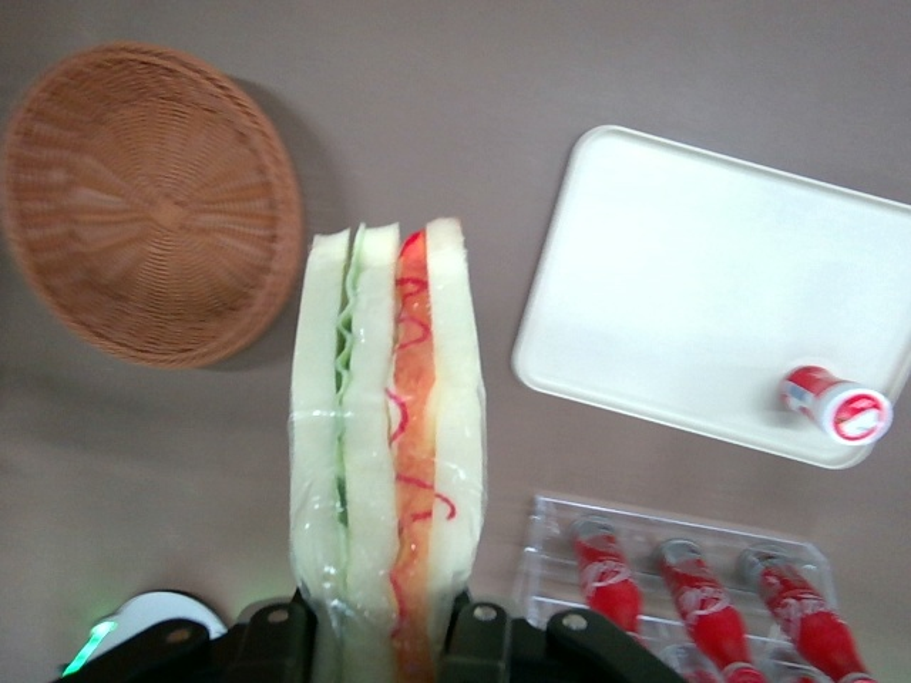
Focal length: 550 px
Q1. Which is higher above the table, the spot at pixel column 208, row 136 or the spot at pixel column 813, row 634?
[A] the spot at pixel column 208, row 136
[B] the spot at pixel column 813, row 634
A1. B

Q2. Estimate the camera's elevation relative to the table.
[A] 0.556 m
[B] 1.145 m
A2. A

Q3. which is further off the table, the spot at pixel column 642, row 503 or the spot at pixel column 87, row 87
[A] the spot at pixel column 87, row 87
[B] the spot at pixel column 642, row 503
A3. A

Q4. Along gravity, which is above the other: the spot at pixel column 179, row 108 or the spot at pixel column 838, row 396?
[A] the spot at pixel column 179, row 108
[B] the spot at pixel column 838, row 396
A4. B

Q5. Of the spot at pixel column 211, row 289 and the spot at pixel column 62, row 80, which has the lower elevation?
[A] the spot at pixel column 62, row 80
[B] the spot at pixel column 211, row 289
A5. B

